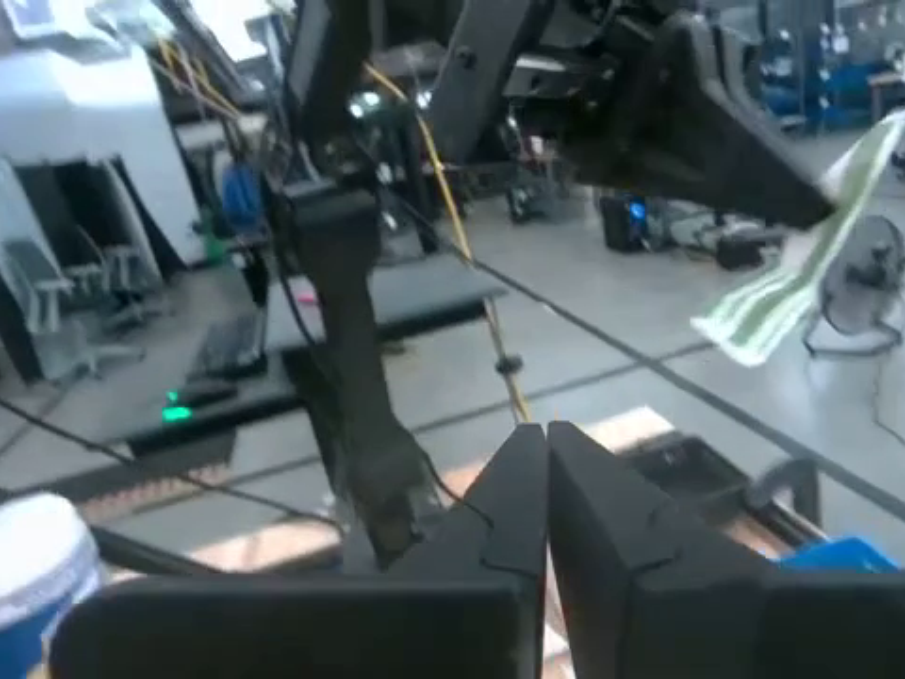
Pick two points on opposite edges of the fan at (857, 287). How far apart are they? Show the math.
Physical size ≈ 62.0 cm
Edges: (851, 355), (865, 218)
Size in pixels = sqrt((865 - 851)^2 + (355 - 218)^2) = 138 px
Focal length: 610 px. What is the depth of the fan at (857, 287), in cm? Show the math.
Distance from the camera = focal length * physical size / size in pixels = 610 * 62.0 / 138 = 274.1 cm
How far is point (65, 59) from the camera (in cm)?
425.1
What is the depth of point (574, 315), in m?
3.952
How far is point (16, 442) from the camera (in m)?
3.566
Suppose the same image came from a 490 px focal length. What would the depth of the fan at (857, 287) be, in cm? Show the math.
Distance from the camera = focal length * physical size / size in pixels = 490 * 62.0 / 138 = 220.1 cm
